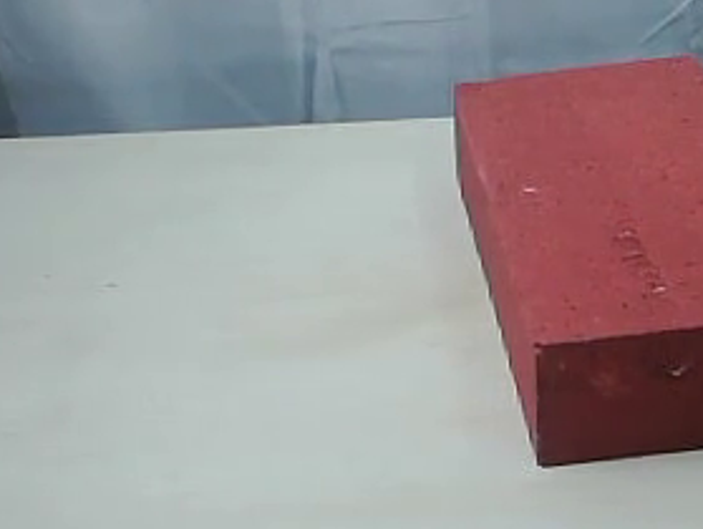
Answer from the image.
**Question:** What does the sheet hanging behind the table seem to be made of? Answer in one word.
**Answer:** Fabric

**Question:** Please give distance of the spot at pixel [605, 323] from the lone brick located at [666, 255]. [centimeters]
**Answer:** 5.0 cm

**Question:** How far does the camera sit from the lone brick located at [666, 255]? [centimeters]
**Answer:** 43.5 cm

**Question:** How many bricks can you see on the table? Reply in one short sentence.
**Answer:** I can see one brick.

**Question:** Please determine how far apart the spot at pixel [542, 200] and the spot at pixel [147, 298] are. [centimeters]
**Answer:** 18.0 cm

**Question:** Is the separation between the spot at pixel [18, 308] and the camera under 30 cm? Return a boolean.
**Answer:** false

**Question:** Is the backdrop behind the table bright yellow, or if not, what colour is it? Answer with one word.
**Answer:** Blue

